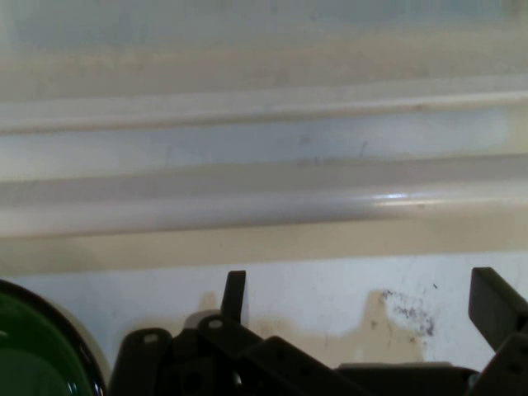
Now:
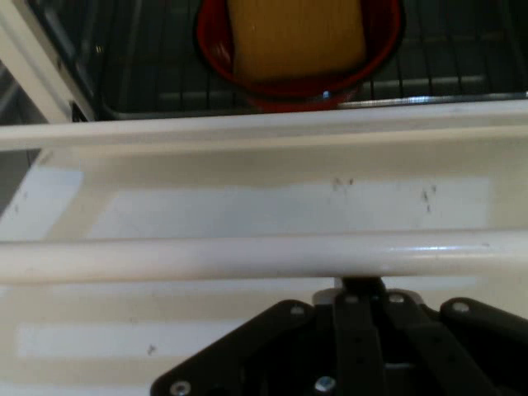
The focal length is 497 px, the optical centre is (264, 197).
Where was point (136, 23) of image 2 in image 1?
out of view
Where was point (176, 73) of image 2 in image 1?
out of view
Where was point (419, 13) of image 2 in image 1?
out of view
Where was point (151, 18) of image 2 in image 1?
out of view
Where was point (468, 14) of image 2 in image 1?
out of view
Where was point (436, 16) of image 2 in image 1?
out of view
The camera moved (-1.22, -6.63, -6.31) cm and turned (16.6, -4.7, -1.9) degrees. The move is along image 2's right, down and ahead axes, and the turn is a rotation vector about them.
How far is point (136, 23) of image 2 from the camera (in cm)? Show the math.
Match in image 1: out of view, so can't triangulate
Estimated depth ≈ 56.2 cm
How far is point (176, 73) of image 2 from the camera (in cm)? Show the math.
Match in image 1: out of view, so can't triangulate
Estimated depth ≈ 52.3 cm
